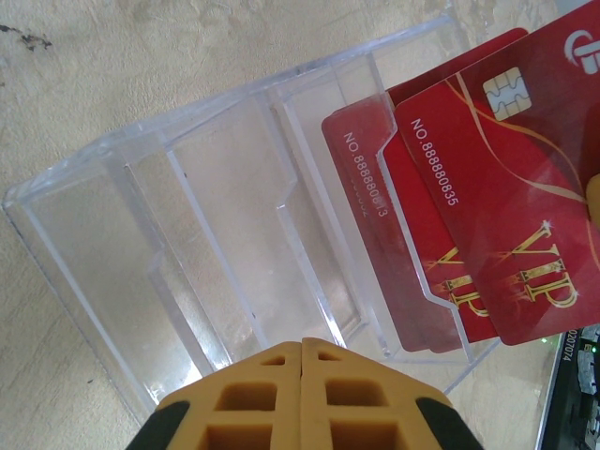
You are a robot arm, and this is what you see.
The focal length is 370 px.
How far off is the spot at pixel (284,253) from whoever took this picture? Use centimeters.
14.4 cm or so.

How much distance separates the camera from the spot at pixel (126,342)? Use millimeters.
Looks like 108 mm.

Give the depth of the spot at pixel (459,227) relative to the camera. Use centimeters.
10.6 cm.

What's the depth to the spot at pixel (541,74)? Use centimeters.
The camera is 8.6 cm from the spot at pixel (541,74).

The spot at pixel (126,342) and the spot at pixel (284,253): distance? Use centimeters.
6.3 cm or so.

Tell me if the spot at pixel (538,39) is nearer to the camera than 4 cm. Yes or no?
no

